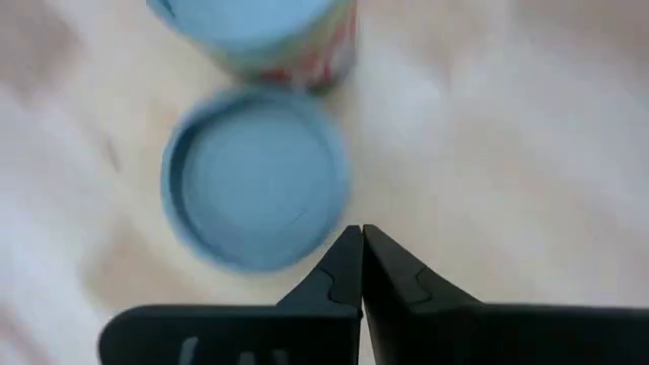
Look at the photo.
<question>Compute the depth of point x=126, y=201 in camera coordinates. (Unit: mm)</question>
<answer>156 mm</answer>
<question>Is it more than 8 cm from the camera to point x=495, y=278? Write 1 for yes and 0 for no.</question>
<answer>1</answer>
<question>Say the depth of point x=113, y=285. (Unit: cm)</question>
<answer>15.6 cm</answer>
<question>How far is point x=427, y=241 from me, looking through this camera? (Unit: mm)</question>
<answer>134 mm</answer>
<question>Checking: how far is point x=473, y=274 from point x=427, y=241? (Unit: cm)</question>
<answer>2.2 cm</answer>
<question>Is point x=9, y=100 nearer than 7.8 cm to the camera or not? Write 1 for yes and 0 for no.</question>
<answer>0</answer>
